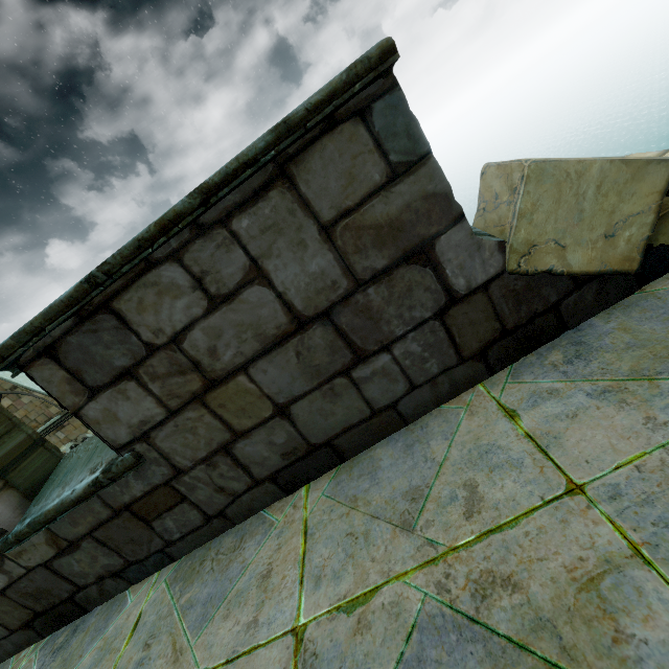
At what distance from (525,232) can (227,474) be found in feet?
6.82

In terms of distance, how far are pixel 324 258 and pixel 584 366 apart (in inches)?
52.1

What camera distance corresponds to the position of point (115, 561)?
86.4 inches

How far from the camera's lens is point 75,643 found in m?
2.15

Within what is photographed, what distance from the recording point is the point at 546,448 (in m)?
1.36

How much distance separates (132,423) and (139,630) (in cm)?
119

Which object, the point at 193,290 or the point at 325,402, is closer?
the point at 193,290

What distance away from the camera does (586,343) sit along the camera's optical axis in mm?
1668

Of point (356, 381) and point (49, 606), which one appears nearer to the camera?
point (356, 381)

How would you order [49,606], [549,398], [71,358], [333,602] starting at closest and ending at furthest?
[333,602] → [549,398] → [71,358] → [49,606]

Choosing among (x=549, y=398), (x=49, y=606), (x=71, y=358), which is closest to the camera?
(x=549, y=398)

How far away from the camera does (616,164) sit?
58.2 inches

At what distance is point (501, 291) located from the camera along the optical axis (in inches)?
67.1

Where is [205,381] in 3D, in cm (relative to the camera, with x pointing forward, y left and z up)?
(178, 69, -25)

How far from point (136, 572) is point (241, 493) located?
989 mm

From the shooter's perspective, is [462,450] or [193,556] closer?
[462,450]

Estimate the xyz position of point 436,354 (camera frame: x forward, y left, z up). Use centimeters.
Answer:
(181, -55, -11)

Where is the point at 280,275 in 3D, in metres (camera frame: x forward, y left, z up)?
(1.61, 0.26, 0.28)

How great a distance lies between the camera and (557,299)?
174cm

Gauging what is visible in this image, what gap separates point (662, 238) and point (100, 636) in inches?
153

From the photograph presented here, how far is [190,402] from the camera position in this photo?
1840 millimetres

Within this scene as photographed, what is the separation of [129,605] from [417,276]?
106 inches

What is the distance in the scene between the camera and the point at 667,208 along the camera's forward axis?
1.63 meters
